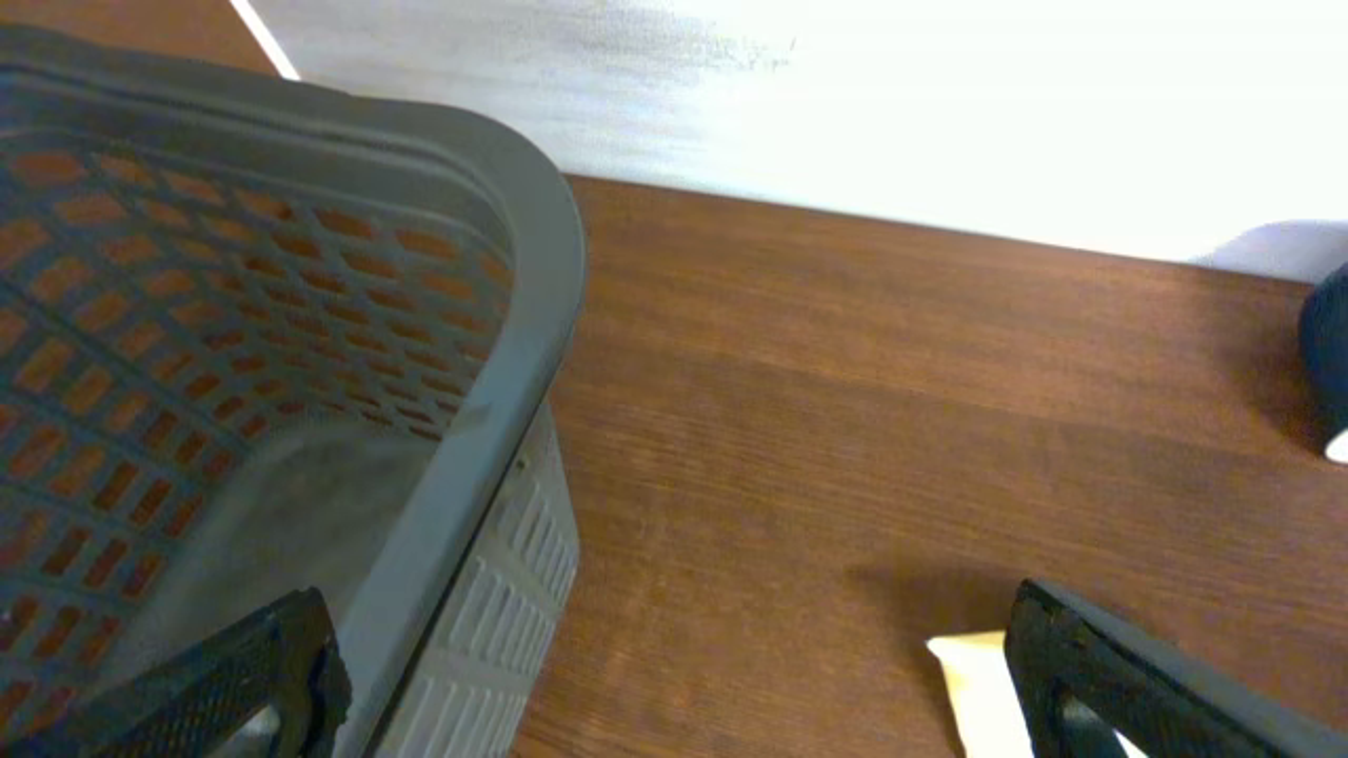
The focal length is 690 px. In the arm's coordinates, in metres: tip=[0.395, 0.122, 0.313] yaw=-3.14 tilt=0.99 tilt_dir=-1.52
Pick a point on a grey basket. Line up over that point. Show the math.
Grey basket: at (291, 249)
Where the gripper would land: (715, 738)
Error right in the picture ~ -0.181 m
Error up in the picture ~ 0.182 m
Picture right, in the arm's axes = (cos(yaw), sin(yaw)) = (cos(-3.14), sin(-3.14)) = (-1.000, -0.002)
Picture up, in the arm's axes = (-sin(yaw), cos(yaw)) = (0.002, -1.000)
Move = error right * picture right + error up * picture up = -0.181 * (-1.000, -0.002) + 0.182 * (0.002, -1.000) = (0.181, -0.182) m
New position = tip + move = (0.395, 0.122) + (0.181, -0.182) = (0.576, -0.060) m
Length of the move = sqrt(0.181**2 + (-0.182)**2) = 0.257 m
Lined up to begin with (within 0.02 m)? 0.257 >= 0.02, so no
